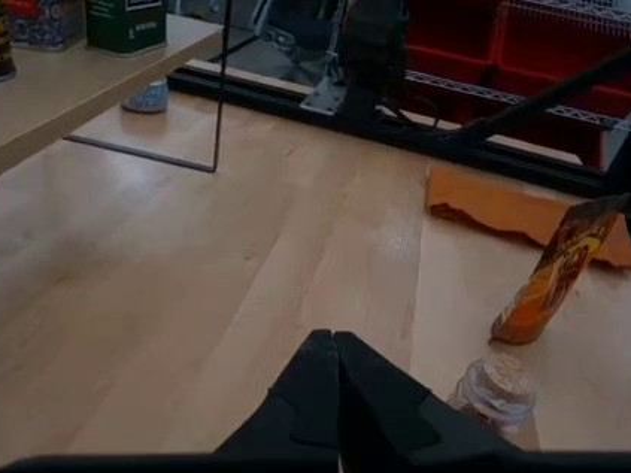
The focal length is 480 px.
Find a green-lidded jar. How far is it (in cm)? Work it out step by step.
Position in the image: (126, 21)
Opposite edges: (87, 27), (166, 27)
Apparent size = 166 - 87 = 79 px
Actual size ≈ 5.4 cm
Depth = focal length × actual size / apparent size = 480 × 5.4 / 79 = 32.8 cm
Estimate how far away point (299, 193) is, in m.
0.51
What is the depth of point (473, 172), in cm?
63.0
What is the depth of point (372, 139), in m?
0.66
